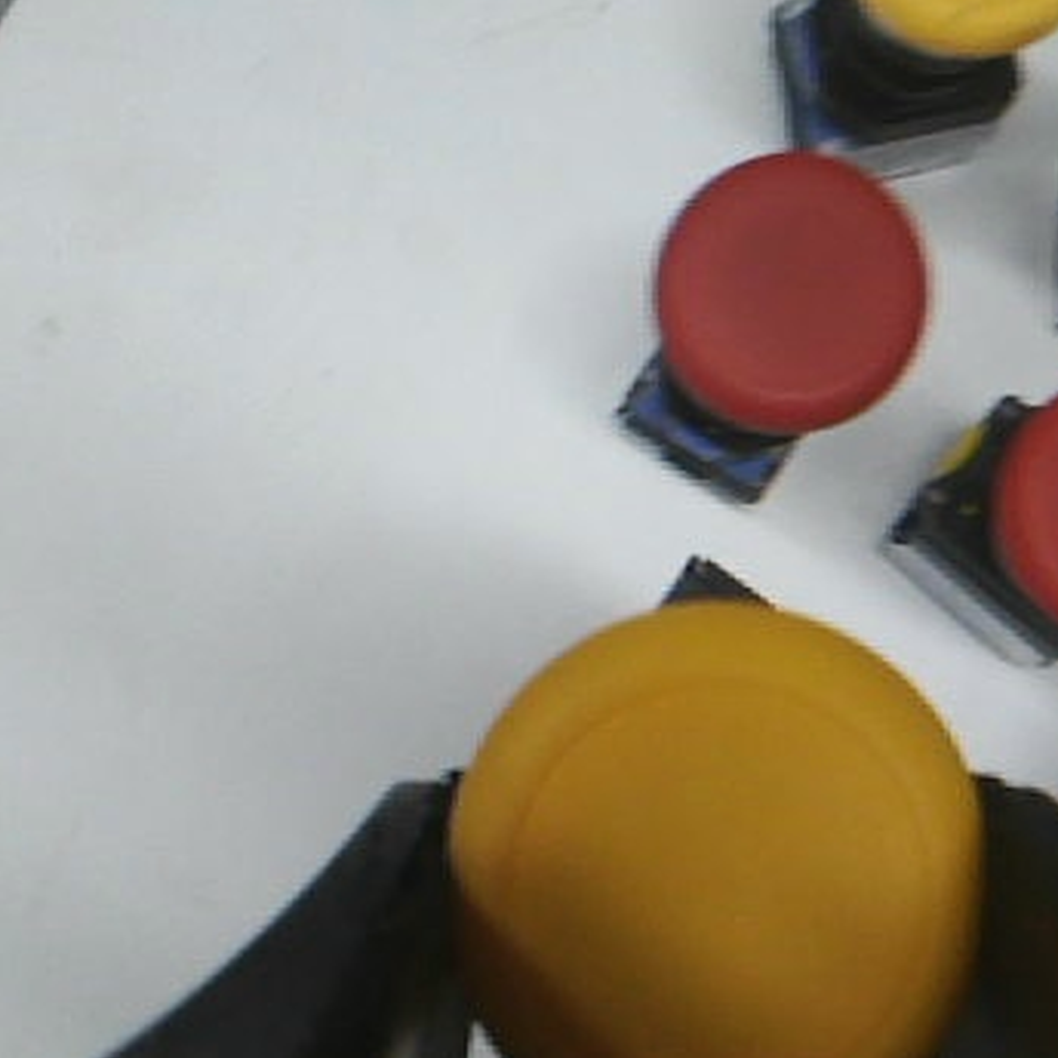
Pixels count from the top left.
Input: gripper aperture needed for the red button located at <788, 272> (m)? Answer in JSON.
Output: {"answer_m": 0.037}
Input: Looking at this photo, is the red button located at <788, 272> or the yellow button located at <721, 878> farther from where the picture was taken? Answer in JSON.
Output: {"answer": "red button"}
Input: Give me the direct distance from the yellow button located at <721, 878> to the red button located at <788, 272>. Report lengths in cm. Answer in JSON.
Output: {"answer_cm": 11.2}
